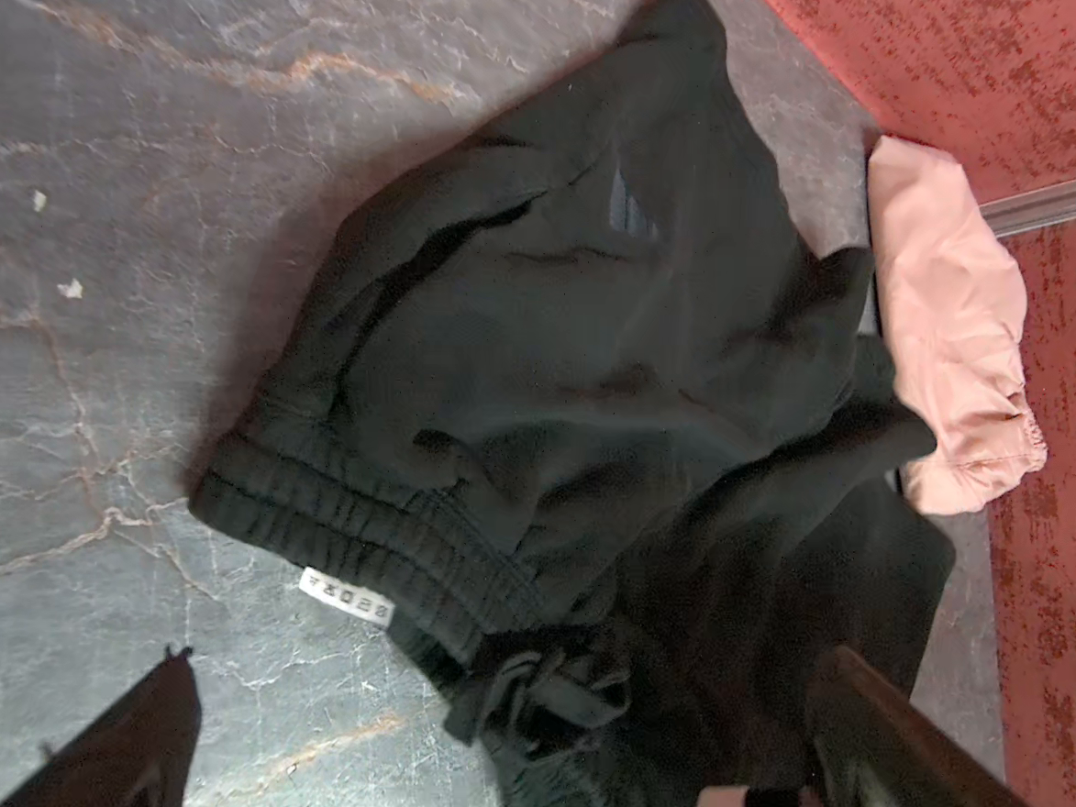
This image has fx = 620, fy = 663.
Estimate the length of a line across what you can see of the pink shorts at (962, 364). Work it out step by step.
True span ≈ 32.3 cm
Edges: (932, 148), (982, 508)
Span in pixels = √((982 − 932)² + (508 − 148)²) = 363 px
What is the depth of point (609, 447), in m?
0.32
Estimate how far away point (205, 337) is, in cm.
23.2
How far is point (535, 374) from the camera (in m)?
0.29
